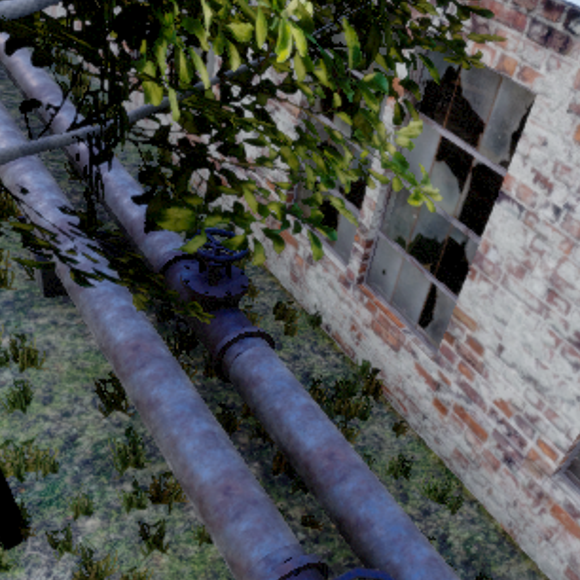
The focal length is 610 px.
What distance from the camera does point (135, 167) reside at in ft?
41.9

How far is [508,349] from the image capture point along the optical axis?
616cm

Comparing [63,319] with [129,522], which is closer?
[129,522]

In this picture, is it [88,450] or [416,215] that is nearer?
[88,450]

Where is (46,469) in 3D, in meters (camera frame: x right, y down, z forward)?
(-2.43, 1.88, 6.47)

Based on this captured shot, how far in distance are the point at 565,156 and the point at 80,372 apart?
598 cm

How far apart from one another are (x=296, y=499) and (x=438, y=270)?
4.13 meters

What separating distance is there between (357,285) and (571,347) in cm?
348

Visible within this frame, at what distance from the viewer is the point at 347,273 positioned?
8558 mm

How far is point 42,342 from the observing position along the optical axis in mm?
8222

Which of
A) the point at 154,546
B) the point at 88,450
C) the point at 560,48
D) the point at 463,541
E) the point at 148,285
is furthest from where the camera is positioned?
the point at 88,450

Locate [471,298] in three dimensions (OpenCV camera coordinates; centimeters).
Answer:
(202, 11, 656)

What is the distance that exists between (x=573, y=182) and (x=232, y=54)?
370 centimetres

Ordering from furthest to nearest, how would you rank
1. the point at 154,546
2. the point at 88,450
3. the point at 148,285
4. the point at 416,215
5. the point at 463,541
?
1. the point at 416,215
2. the point at 88,450
3. the point at 463,541
4. the point at 154,546
5. the point at 148,285

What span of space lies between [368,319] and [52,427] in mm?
4024

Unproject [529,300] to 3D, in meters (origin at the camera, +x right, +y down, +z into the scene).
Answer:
(2.42, 0.11, 5.85)

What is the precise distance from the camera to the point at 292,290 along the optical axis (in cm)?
995

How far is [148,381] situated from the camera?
6074 millimetres

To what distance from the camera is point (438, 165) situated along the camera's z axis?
15843mm

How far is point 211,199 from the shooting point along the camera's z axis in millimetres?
4171

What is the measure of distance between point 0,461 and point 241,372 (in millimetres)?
2431

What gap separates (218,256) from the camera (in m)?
6.78

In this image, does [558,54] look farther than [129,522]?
No
